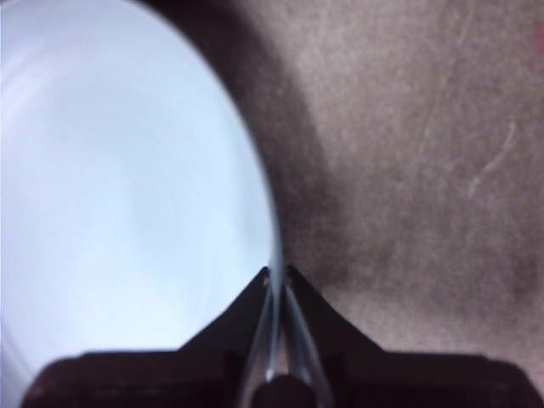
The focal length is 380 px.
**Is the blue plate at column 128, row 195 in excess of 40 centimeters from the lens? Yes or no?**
No

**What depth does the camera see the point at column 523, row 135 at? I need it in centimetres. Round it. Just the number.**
12

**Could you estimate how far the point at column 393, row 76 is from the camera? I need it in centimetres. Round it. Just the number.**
13

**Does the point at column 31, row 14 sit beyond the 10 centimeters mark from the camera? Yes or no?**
Yes

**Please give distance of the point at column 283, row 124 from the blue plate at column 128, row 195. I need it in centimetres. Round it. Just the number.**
7

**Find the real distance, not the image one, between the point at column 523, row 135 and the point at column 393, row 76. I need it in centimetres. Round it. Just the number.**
4

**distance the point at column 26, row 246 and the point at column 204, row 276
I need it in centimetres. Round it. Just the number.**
10

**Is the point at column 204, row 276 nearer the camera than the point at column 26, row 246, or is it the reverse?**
point at column 204, row 276

